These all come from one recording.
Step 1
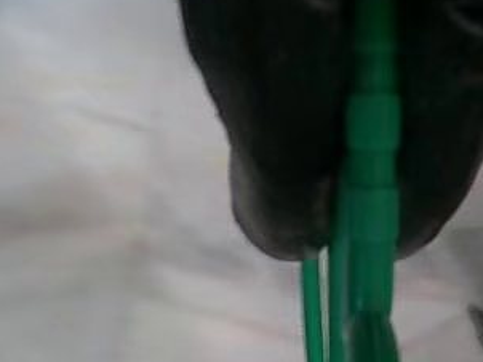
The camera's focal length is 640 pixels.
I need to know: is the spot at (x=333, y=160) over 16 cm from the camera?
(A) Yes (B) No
(B)
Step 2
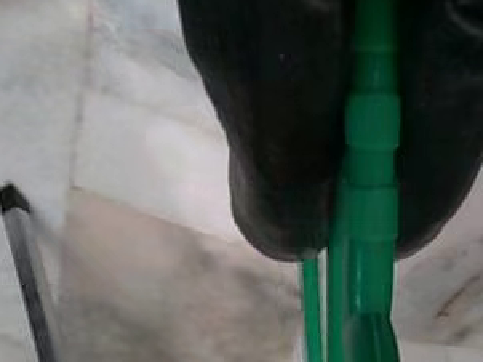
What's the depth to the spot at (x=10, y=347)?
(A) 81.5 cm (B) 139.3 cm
(A)
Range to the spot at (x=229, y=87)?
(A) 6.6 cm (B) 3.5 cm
(A)
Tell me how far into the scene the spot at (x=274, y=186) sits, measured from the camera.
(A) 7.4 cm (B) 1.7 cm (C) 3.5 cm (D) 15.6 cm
(A)
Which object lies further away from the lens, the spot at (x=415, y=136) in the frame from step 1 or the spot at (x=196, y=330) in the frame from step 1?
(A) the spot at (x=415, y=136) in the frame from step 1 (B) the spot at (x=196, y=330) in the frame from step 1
(B)
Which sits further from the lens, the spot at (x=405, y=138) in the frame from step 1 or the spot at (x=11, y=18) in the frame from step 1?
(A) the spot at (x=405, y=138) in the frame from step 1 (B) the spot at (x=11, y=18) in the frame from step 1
(B)
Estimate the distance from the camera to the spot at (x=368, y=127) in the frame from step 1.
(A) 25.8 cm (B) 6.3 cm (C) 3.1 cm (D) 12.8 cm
(B)
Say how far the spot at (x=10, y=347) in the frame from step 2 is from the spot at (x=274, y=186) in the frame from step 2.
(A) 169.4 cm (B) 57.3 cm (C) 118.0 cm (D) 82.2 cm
(D)
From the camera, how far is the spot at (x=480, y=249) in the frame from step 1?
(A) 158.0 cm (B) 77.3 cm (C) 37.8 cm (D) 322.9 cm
(B)
